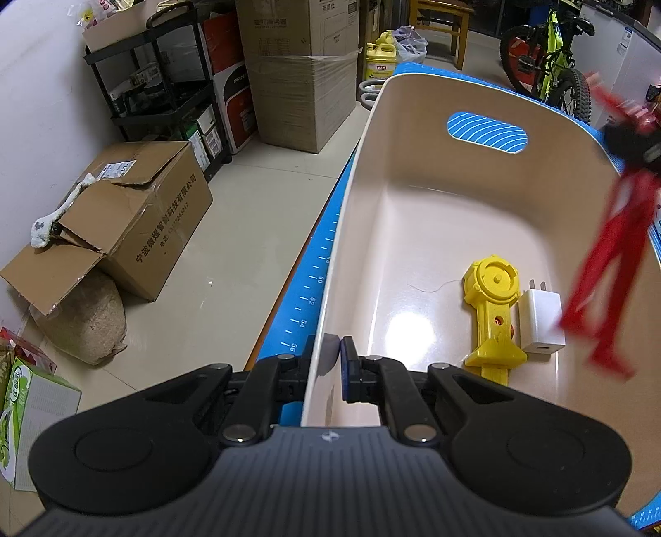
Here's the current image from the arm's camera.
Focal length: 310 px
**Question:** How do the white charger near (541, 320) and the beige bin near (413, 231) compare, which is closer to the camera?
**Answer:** white charger

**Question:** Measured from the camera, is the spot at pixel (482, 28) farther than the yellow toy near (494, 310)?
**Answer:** yes

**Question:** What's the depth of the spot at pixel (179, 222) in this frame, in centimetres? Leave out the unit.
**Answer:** 77.0

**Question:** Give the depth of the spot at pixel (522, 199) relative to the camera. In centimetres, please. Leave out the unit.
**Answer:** 27.2

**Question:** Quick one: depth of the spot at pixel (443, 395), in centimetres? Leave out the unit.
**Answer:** 7.6

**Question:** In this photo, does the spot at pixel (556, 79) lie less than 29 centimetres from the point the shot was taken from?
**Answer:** no

